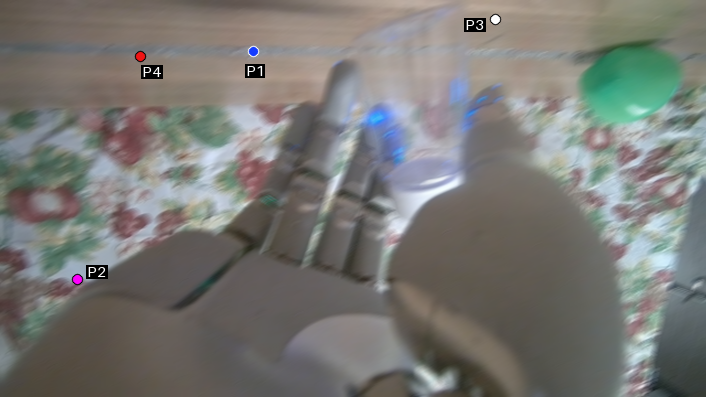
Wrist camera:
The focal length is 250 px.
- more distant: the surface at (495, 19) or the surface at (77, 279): the surface at (77, 279)
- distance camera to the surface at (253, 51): 20 cm
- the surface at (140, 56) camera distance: 20 cm
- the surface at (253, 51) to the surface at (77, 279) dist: 54 cm
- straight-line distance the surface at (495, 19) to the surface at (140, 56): 28 cm
